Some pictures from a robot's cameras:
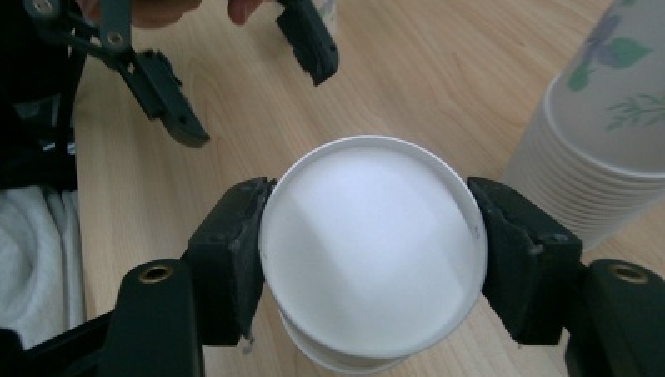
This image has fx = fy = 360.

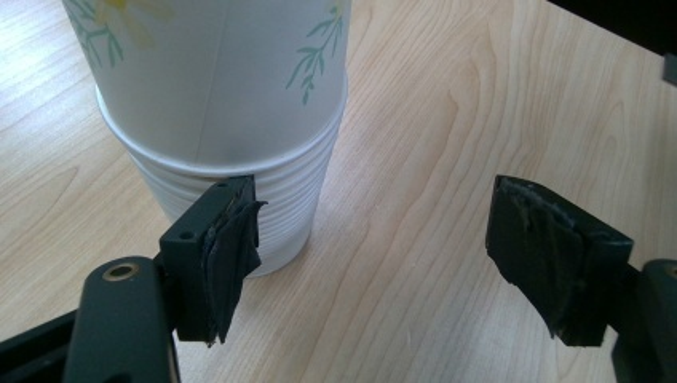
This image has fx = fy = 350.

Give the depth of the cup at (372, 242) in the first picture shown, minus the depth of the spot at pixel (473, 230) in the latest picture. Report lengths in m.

-0.132

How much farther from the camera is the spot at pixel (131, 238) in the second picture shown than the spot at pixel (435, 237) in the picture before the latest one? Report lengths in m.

0.097

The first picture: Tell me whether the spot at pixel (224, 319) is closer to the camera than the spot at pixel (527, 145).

yes

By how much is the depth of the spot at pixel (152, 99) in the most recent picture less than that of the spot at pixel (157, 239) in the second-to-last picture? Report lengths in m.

0.206

